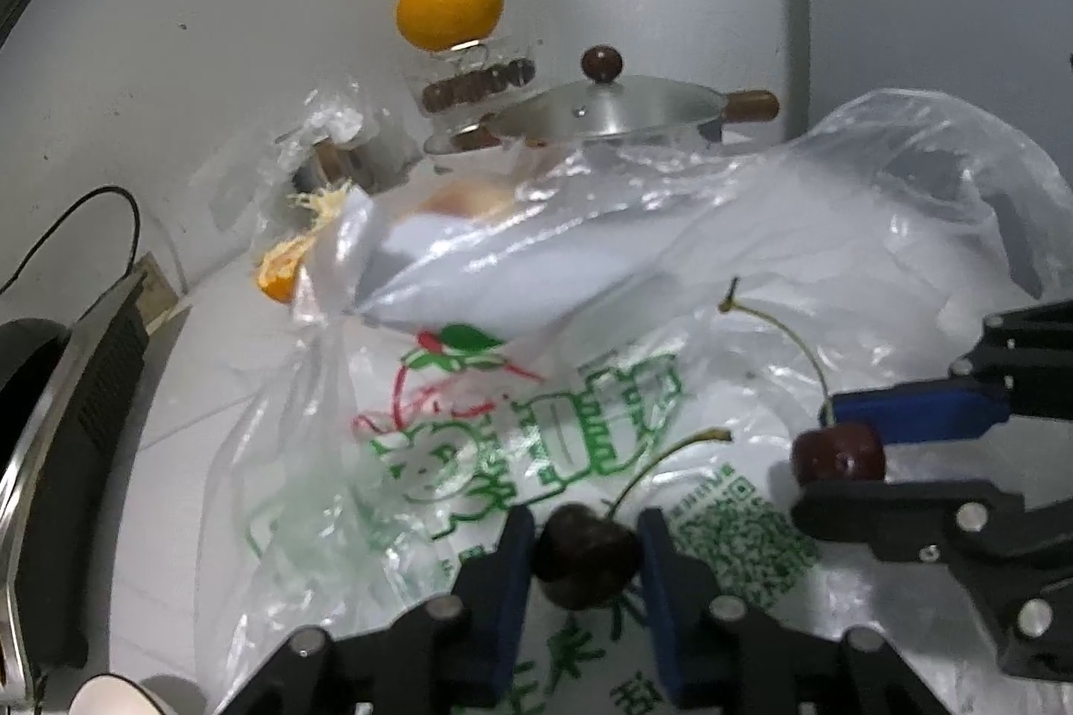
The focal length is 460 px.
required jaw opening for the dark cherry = 2.5 cm
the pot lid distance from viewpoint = 26.5 cm
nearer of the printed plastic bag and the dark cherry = The dark cherry
